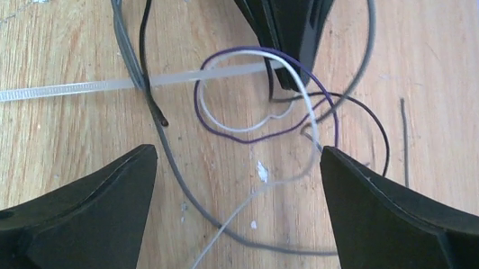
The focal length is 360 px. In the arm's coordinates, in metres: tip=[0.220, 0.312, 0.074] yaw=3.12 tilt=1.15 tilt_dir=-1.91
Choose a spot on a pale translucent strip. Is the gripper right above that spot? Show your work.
Pale translucent strip: at (251, 68)
Going straight down, the gripper lands at: (169, 160)
Gap right in the picture: about 0.059 m
Gap up in the picture: about 0.064 m
Picture right, in the arm's axes = (cos(yaw), sin(yaw)) = (cos(3.12), sin(3.12)) = (-1.000, 0.022)
Picture up, in the arm's axes = (-sin(yaw), cos(yaw)) = (-0.022, -1.000)
Move = gap right * picture right + gap up * picture up = 0.059 * (-1.000, 0.022) + 0.064 * (-0.022, -1.000) = (-0.060, -0.063) m
New position = tip + move = (0.220, 0.312) + (-0.060, -0.063) = (0.160, 0.249) m
Distance to move = sqrt((-0.060)^2 + (-0.063)^2) = 0.087 m
Lined up (within 0.02 m)? 0.087 >= 0.02, so no
